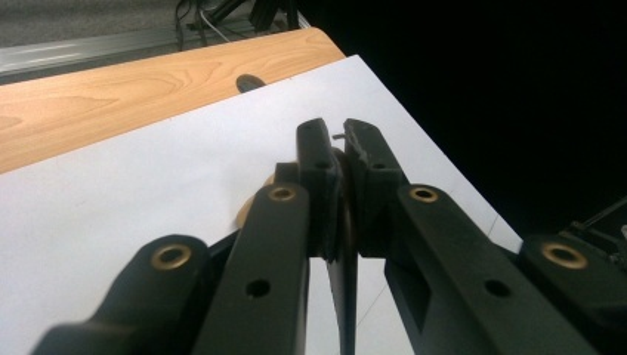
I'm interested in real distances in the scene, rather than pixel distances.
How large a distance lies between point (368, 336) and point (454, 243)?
316 millimetres

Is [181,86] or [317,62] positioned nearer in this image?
[181,86]

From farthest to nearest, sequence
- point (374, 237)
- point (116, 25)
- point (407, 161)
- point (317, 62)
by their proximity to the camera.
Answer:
point (116, 25)
point (317, 62)
point (407, 161)
point (374, 237)

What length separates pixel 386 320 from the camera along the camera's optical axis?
0.356 metres

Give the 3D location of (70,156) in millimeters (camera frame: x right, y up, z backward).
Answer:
(-214, 18, -281)

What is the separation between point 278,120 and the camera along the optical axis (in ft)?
1.398

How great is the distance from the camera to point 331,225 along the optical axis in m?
0.092

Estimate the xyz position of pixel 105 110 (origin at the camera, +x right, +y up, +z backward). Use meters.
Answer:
(-0.220, 0.071, -0.339)

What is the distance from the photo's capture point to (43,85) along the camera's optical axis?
0.320 metres

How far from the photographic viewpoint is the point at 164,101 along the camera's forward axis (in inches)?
14.94

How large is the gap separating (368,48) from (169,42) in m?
0.786

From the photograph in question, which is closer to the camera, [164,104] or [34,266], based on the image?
[34,266]

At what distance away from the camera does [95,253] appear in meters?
0.255

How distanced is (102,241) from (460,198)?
511 millimetres

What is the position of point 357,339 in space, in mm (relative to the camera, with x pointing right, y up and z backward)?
(46, -167, -327)

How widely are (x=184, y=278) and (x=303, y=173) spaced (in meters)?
0.042

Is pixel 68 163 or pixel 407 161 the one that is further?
pixel 407 161

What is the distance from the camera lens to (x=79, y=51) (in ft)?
3.467

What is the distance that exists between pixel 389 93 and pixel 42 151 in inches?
20.27

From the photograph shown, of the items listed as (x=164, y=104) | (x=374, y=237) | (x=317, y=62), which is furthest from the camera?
(x=317, y=62)

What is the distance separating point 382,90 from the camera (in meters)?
0.591

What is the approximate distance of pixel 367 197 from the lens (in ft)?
0.285

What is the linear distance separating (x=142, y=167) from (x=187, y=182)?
4.3 centimetres
